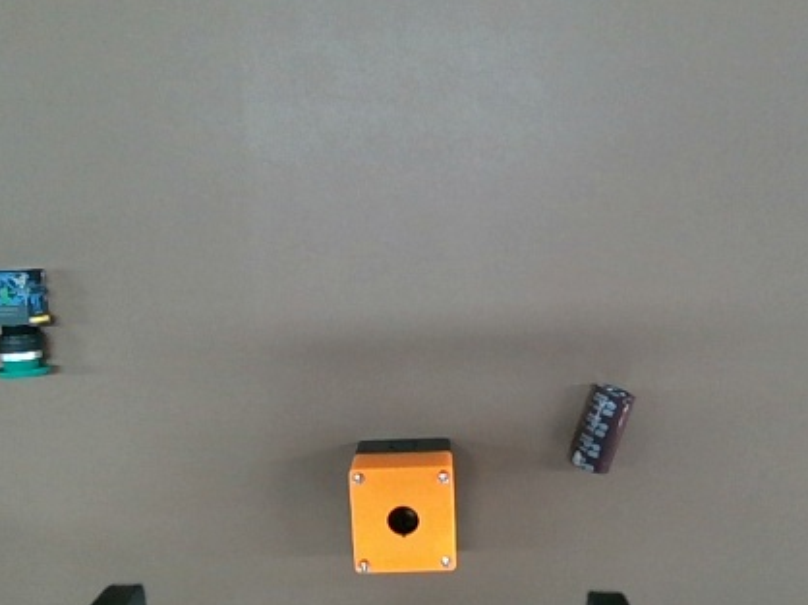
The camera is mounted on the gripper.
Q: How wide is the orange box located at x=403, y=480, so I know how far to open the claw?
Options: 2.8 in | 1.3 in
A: 2.8 in
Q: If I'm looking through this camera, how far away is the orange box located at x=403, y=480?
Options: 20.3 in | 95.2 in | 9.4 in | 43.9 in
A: 20.3 in
